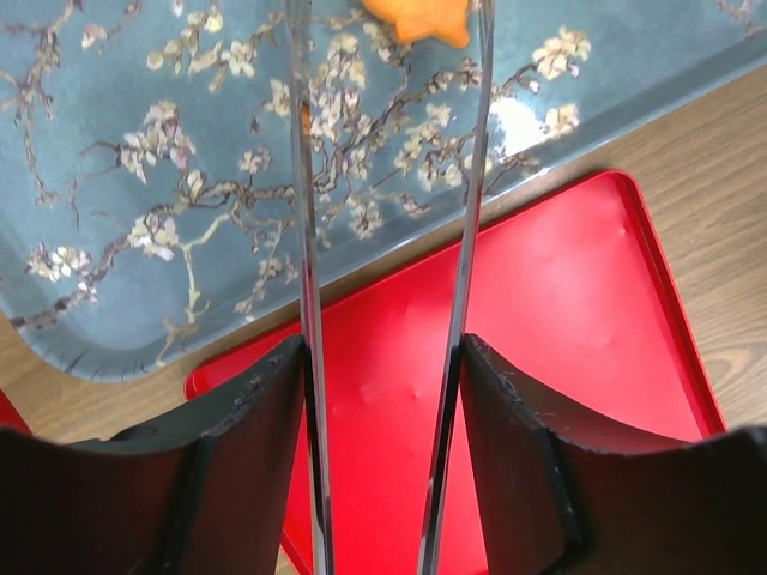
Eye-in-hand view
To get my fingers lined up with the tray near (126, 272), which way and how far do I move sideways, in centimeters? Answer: Looks like 13.0 cm to the left.
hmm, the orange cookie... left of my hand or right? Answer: The orange cookie? right.
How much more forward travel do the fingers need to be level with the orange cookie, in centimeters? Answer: Something like 13.2 cm.
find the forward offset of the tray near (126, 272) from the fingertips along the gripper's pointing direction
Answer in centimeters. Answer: That'd be 7.6 cm.
